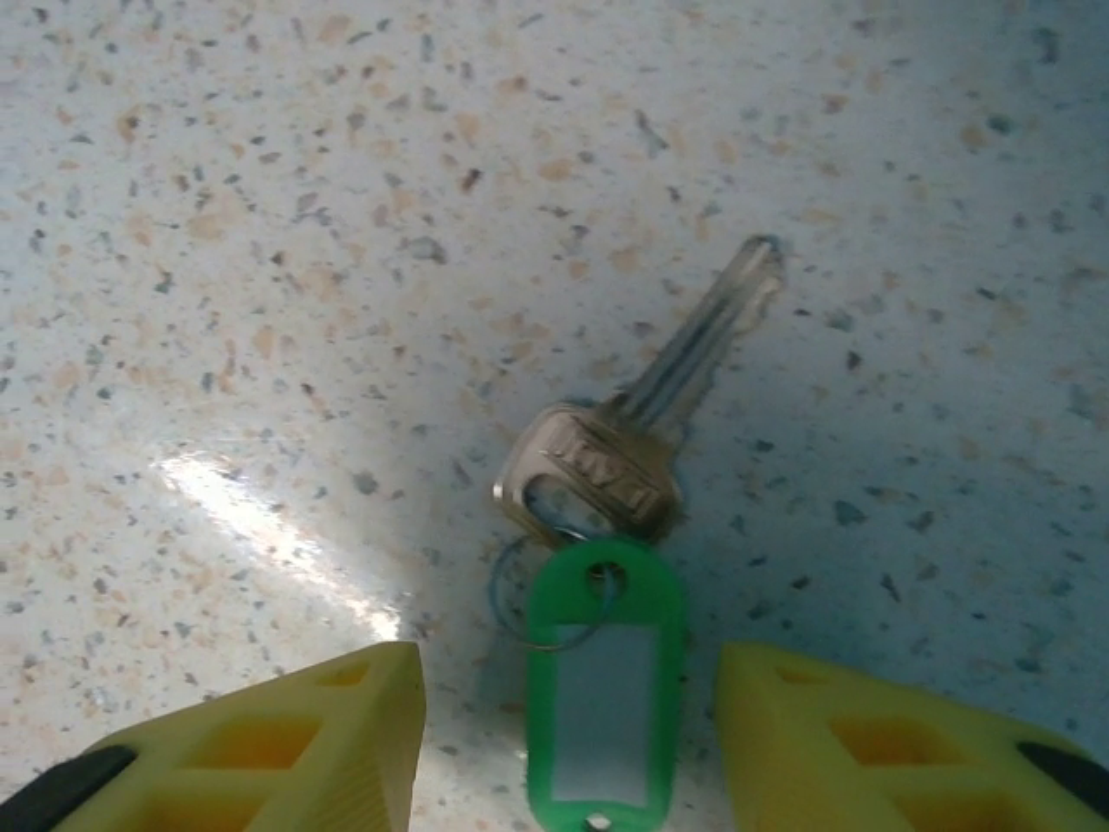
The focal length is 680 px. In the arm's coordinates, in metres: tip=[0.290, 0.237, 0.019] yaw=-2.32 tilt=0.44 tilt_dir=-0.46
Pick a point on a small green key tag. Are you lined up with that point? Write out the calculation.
Small green key tag: pixel (602, 697)
Spot straight below the gripper: (571, 662)
Error right in the picture ~ 0.004 m
Error up in the picture ~ -0.004 m
Picture right, in the arm's axes = (cos(yaw), sin(yaw)) = (cos(-2.32), sin(-2.32)) = (-0.681, -0.732)
Picture up, in the arm's axes = (-sin(yaw), cos(yaw)) = (0.732, -0.681)
Move = error right * picture right + error up * picture up = 0.004 * (-0.681, -0.732) + (-0.004) * (0.732, -0.681) = (-0.006, 0.000) m
Goal = tip + move = (0.290, 0.237) + (-0.006, 0.000) = (0.284, 0.237) m
Length of the move = sqrt((-0.006)**2 + 0.000**2) = 0.006 m
Lined up (within 0.02 m)? 0.006 < 0.02, so yes
